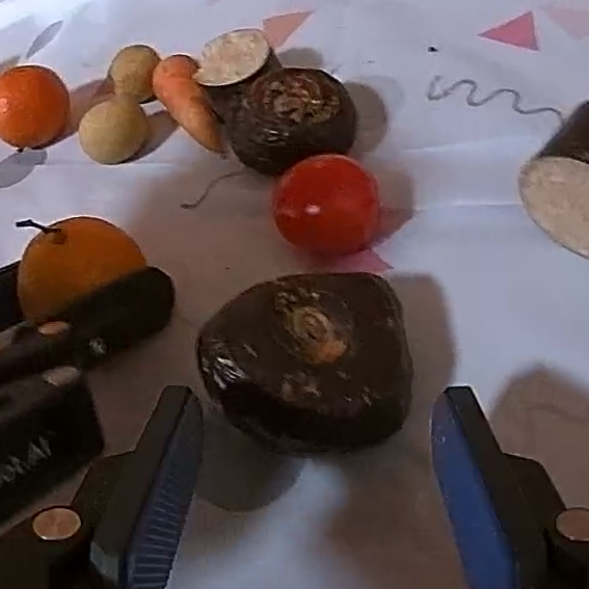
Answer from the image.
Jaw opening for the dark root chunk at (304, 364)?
Something like 46 mm.
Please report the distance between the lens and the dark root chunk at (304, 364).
Approximately 133 mm.
